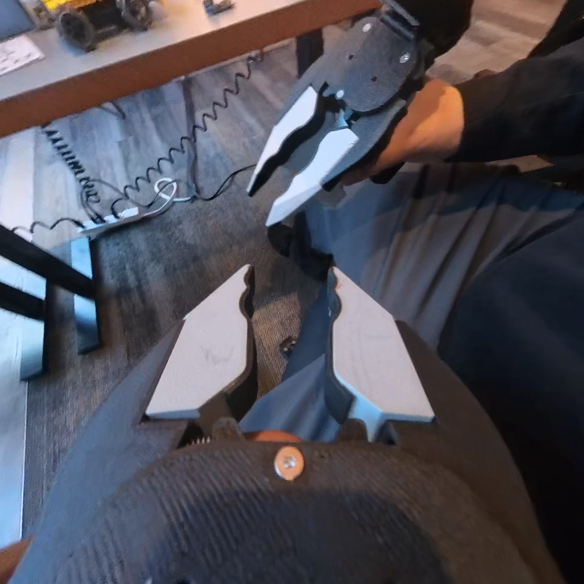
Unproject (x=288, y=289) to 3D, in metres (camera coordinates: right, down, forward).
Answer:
(-0.012, -0.011, 0.905)

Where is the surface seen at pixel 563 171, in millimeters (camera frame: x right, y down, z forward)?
(821, -364, 740)

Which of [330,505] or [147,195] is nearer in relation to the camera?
[330,505]

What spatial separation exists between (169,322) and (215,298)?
0.893 m

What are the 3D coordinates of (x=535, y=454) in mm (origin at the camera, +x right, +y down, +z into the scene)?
(138, 92, 139)

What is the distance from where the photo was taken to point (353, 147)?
17.7 cm

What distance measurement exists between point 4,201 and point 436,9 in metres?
2.015

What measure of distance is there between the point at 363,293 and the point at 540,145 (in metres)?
0.254

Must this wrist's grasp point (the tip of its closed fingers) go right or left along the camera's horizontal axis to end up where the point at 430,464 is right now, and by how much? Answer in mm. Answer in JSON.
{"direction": "right", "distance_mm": 30}

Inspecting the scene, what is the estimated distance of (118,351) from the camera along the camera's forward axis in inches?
33.77

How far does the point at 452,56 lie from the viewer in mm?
1511

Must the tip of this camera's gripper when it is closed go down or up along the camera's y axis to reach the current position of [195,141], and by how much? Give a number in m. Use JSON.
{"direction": "up", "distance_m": 0.835}

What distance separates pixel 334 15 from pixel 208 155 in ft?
3.747

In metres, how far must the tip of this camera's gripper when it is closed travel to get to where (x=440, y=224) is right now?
0.178

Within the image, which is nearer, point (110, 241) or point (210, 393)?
point (210, 393)

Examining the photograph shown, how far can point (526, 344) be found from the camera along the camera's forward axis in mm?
147

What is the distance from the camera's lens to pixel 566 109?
0.640 ft

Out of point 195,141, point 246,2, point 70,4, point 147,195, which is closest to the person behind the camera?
point 70,4

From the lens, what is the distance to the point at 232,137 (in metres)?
1.375

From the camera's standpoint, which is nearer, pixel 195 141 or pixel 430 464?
pixel 430 464

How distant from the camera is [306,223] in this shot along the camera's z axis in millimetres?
395

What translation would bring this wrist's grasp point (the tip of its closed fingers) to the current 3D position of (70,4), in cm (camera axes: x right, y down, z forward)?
(-27.1, -33.7, 14.7)

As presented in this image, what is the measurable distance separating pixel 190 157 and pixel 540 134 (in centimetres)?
148.3

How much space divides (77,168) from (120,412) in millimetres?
1263

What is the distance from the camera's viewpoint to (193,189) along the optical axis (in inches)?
47.45

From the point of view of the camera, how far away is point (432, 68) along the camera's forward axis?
1.468m

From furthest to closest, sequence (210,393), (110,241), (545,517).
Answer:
(110,241) > (545,517) > (210,393)
